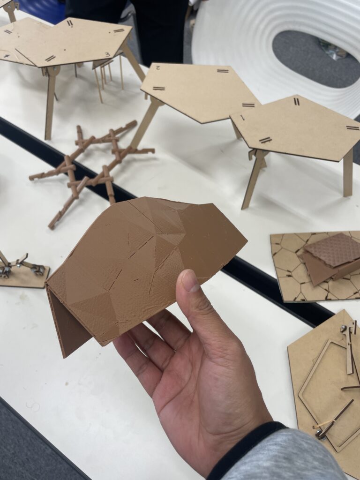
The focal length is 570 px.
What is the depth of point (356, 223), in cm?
82.4
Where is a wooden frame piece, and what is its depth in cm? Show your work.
Pixel: (101, 176)
Edges: (48, 225), (136, 123)
Apparent size = √((136 - 48)² + (225 - 123)²) = 135 px
True size ≈ 19.4 cm
Distance from the camera = focal length × true size / apparent size = 570 × 19.4 / 135 = 81.9 cm
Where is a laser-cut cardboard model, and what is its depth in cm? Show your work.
Pixel: (135, 266)
Edges: (53, 317), (220, 212)
Apparent size = √((220 - 53)² + (317 - 212)²) = 197 px
True size ≈ 18.9 cm
Distance from the camera = focal length × true size / apparent size = 570 × 18.9 / 197 = 54.7 cm
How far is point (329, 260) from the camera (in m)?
0.741
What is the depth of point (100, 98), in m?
0.973
